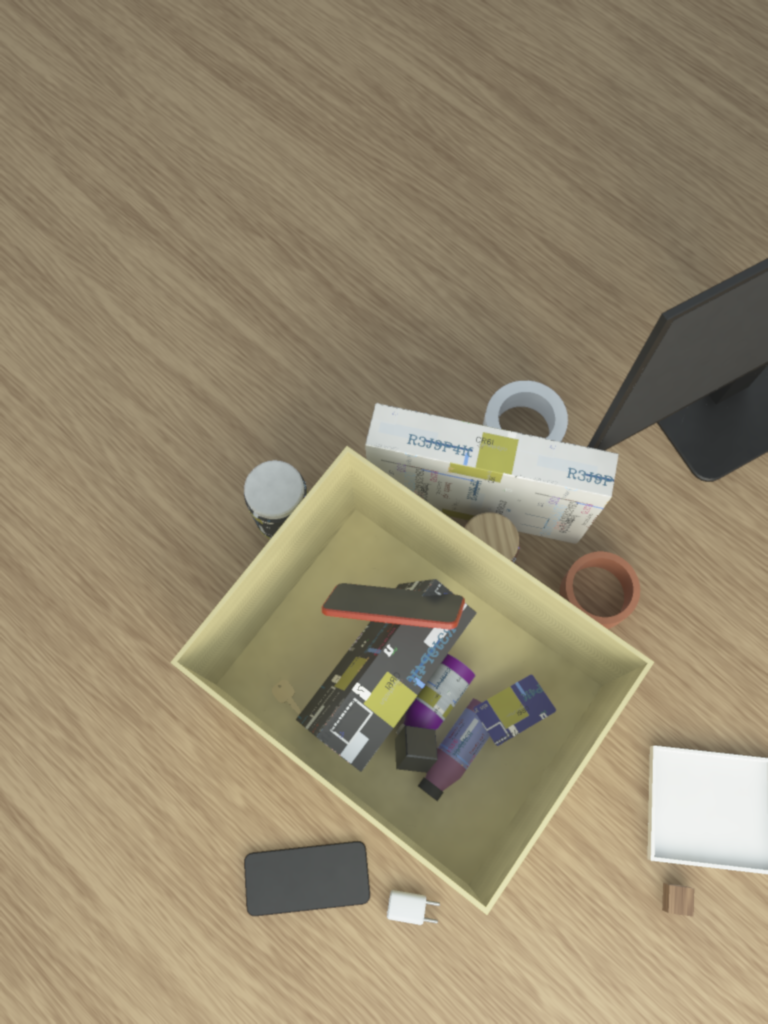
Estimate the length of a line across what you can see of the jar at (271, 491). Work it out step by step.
Physical size ≈ 7.9 cm
Edge pixels: (252, 516), (292, 466)
Size in the image = √((292 − 252)² + (516 − 466)²) = 64 px
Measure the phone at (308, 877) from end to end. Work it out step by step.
Physical size ≈ 14.6 cm
Edge pixels: (245, 885), (368, 871)
Size in the image = √((368 − 245)² + (885 − 871)²) = 124 px
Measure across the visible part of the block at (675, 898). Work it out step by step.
Physical size ≈ 3.4 cm
Edge pixels: (663, 897), (693, 901)
Size in the image = √((693 − 663)² + (901 − 897)²) = 30 px
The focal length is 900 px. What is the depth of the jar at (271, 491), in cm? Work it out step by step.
Distance from the camera = focal length × physical size ÷ size in the image = 900 × 7.9 ÷ 64 = 111.1 cm
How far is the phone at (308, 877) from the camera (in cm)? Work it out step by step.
Distance from the camera = focal length × physical size ÷ size in the image = 900 × 14.6 ÷ 124 = 106.0 cm
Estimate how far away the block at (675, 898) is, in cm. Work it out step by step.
Distance from the camera = focal length × physical size ÷ size in the image = 900 × 3.4 ÷ 30 = 102.0 cm
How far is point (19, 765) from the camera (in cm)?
111.6
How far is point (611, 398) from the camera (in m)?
1.254
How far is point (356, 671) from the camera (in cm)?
100.7
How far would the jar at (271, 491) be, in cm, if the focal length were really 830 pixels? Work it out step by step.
Distance from the camera = focal length × physical size ÷ size in the image = 830 × 7.9 ÷ 64 = 102.5 cm
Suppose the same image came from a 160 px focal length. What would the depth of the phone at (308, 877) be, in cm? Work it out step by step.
Distance from the camera = focal length × physical size ÷ size in the image = 160 × 14.6 ÷ 124 = 18.8 cm
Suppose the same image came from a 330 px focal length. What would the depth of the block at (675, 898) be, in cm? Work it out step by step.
Distance from the camera = focal length × physical size ÷ size in the image = 330 × 3.4 ÷ 30 = 37.4 cm
